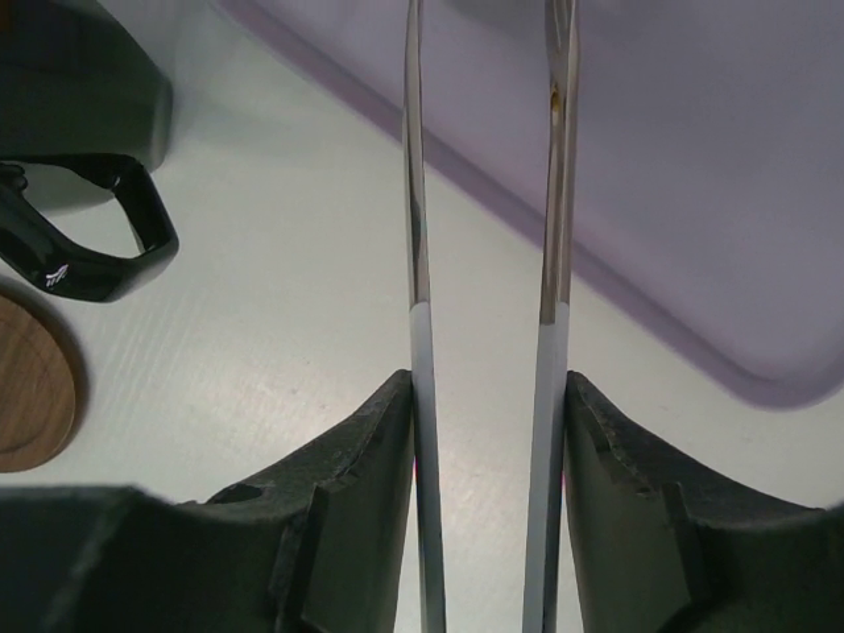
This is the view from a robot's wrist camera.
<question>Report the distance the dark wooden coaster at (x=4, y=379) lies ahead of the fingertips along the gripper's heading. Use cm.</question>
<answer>About 5.3 cm.</answer>
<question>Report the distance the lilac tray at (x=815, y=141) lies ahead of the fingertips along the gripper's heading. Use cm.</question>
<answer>About 10.8 cm.</answer>
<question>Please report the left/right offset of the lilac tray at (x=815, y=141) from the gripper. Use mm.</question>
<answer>Right 125 mm.</answer>
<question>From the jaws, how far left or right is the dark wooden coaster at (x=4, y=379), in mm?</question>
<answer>Left 214 mm.</answer>
